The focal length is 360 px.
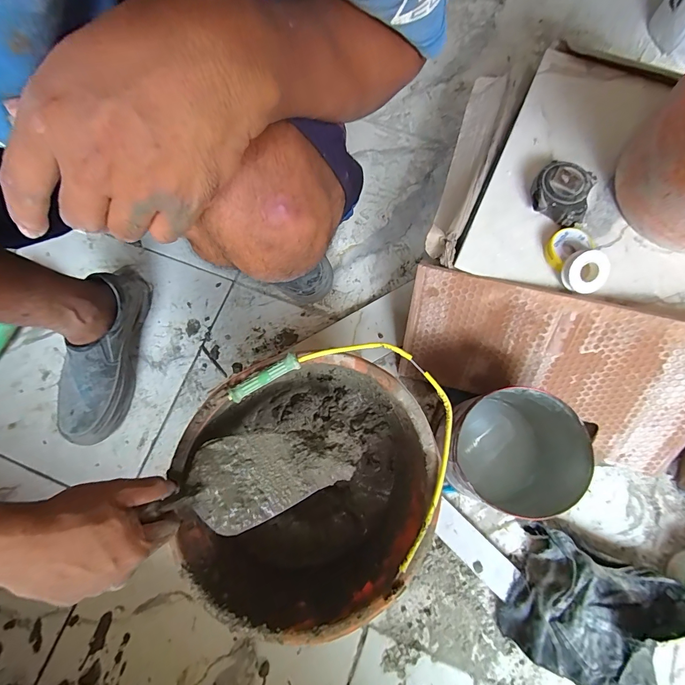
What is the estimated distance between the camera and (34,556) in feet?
0.840

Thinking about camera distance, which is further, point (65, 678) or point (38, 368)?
point (38, 368)

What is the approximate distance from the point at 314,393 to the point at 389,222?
35.7 centimetres

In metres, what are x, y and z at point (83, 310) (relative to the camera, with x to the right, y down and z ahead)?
(-0.361, -0.045, 0.514)

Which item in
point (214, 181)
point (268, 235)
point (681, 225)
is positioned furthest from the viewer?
point (681, 225)

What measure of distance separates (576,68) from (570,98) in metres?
0.054

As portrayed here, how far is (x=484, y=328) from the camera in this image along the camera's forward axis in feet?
1.595

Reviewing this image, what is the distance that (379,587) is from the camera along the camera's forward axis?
364 mm

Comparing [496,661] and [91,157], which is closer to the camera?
[91,157]

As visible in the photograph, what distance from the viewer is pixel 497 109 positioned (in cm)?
56.4

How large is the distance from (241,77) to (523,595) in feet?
2.079

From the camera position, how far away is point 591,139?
521 mm

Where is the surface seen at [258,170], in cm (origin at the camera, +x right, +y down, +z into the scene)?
(-5.0, -10.3, 21.6)

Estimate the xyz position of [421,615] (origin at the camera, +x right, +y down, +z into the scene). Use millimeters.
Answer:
(113, 387, 509)

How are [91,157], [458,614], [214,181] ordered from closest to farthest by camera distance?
[91,157] < [214,181] < [458,614]

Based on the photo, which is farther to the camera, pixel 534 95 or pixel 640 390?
pixel 534 95

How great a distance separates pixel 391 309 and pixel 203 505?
1.284ft

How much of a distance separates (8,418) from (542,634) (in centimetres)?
85.3

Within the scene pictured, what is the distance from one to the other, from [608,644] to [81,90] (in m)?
0.766

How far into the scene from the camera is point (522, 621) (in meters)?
0.477

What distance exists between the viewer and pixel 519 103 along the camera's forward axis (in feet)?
1.766

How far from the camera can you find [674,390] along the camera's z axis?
0.438 m

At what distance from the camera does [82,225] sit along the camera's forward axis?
196 mm
